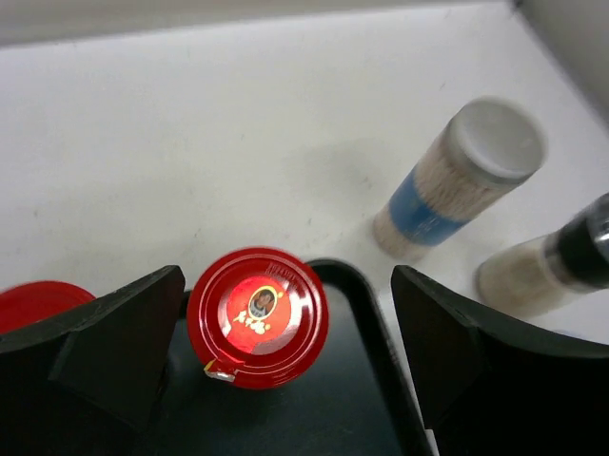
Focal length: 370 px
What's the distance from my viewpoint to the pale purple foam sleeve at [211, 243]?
Not in view
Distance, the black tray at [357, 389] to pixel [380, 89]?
About 12.7 in
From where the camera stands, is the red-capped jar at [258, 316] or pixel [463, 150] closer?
The red-capped jar at [258, 316]
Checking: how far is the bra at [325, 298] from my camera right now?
No bra visible
